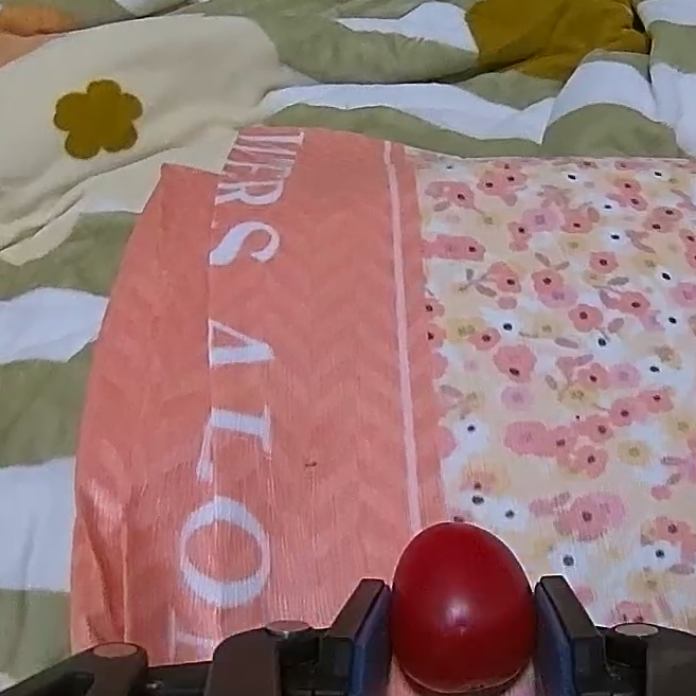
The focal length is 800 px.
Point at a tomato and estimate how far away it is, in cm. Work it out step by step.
Position in the image: (464, 621)
Edge pixels: (462, 523), (462, 694)
Size in pixels = 694 - 523 = 171 px
Physical size ≈ 3.3 cm
Distance from the camera = focal length × physical size / size in pixels = 800 × 3.3 / 171 = 15.4 cm
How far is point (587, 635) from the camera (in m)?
0.12
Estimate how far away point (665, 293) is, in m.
0.23
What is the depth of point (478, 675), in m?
0.14
